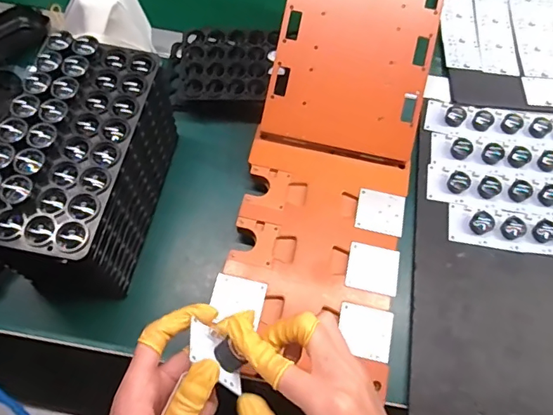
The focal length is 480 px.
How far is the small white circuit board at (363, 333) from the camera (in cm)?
43.3
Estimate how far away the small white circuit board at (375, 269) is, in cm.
46.0
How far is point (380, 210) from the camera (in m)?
0.48
